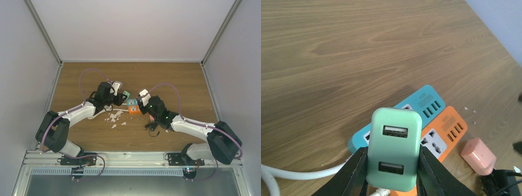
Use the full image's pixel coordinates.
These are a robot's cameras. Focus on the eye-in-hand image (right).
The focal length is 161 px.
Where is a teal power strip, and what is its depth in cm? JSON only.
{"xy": [421, 104], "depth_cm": 24.2}
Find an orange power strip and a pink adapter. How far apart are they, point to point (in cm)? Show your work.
Orange power strip: pixel (446, 130), depth ~ 23.8 cm
Pink adapter: pixel (478, 151), depth ~ 25.0 cm
Offset across the image ~ 6.6 cm
Depth offset = 25.0 - 23.8 = 1.2 cm
Total distance = sqrt(offset across the image**2 + depth offset**2) = sqrt(6.6**2 + 1.2**2) = 6.7 cm
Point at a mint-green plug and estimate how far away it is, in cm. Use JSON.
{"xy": [393, 149], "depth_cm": 7.7}
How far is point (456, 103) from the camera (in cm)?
31.8
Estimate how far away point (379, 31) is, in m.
0.318
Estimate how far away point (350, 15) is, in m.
0.305
